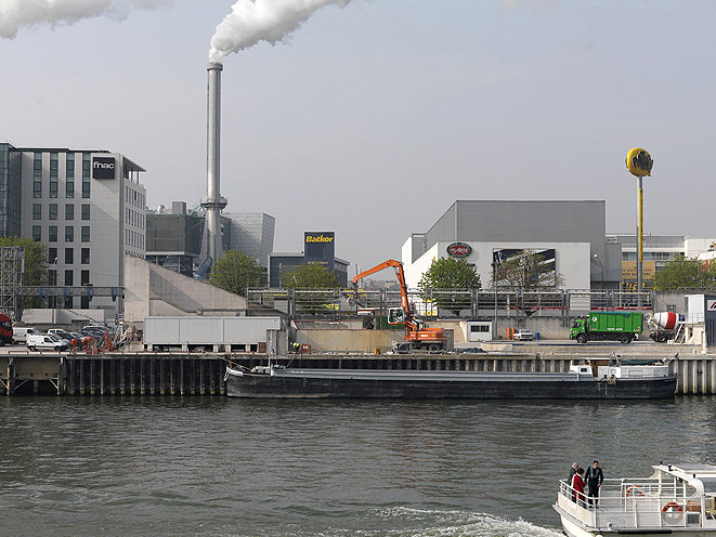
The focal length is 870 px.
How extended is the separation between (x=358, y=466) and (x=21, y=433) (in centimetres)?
2086

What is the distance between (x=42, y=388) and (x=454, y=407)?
32867mm

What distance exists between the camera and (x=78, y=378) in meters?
68.6

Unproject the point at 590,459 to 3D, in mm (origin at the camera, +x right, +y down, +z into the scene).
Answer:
(10952, 8996, 41143)

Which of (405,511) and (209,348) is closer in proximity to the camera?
(405,511)

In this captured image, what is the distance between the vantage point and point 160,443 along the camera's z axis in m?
45.4

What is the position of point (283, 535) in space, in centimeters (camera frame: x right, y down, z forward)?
(-247, 883, 2883)

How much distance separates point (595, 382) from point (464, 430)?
1979 centimetres

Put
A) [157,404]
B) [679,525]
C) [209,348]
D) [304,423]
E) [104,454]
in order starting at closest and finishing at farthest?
[679,525] < [104,454] < [304,423] < [157,404] < [209,348]

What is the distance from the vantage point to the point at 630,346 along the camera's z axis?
80.0m

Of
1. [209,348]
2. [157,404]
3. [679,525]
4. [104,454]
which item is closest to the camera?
[679,525]

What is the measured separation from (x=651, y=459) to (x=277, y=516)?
19.6 meters

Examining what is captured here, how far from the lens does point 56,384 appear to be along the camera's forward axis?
2702 inches

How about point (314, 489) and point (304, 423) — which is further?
point (304, 423)

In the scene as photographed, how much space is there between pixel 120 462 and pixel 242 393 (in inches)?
1020

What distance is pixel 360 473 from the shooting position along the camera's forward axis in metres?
37.9

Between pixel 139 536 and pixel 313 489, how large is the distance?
827 centimetres

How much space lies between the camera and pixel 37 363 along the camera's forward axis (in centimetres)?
6911

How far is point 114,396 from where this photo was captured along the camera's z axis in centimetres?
6830

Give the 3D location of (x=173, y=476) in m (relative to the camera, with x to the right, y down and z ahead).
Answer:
(-7.84, 8.88, 37.06)

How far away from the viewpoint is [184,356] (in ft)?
228

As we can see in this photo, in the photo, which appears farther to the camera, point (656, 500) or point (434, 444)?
point (434, 444)

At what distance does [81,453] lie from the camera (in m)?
42.3
